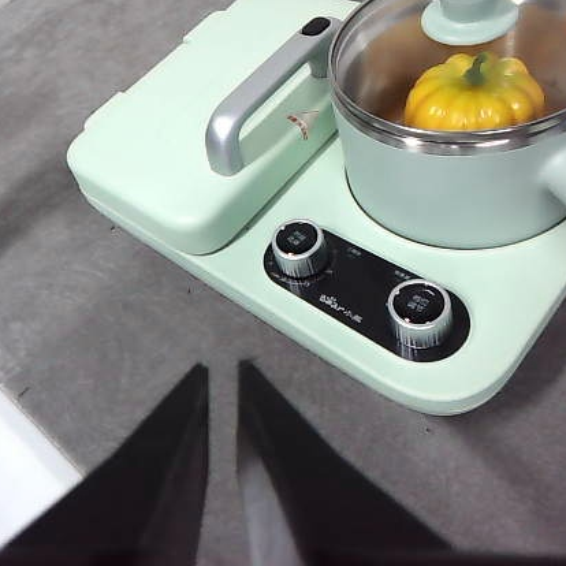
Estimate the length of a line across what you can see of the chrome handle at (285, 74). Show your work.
True size ≈ 13.5 cm
Edges: (208, 159), (337, 18)
Size in the image = √((337 - 208)² + (159 - 18)²) = 191 px
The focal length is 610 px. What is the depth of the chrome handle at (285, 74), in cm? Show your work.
Depth = focal length · true size / size in the image = 610 · 13.5 / 191 = 43.1 cm
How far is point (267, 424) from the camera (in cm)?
9.4
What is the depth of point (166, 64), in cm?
52.6
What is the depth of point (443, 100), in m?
0.38
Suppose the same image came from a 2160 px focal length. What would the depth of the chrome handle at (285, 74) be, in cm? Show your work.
Depth = focal length · true size / size in the image = 2160 · 13.5 / 191 = 152.7 cm
